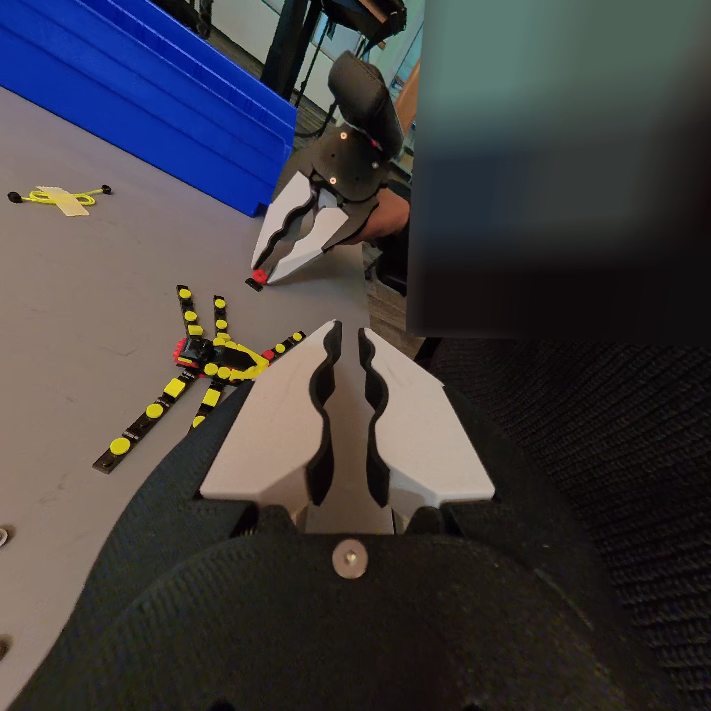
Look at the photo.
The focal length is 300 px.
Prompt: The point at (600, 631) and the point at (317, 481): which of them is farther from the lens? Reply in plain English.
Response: The point at (317, 481).

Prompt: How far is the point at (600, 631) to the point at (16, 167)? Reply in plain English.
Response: That's roughly 0.402 metres.

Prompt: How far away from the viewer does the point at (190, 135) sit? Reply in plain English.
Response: About 0.309 metres from the camera.

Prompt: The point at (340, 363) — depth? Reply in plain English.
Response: I'd estimate 0.297 metres.

